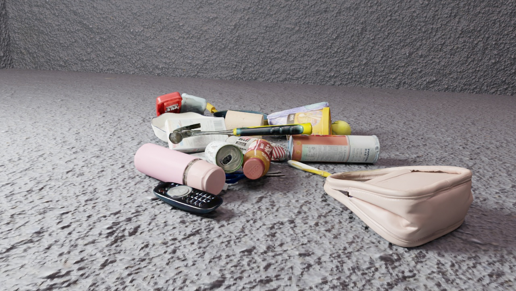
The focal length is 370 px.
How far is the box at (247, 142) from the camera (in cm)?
92.8
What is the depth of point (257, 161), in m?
0.750
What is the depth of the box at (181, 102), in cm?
118.2
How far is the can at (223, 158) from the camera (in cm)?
75.9
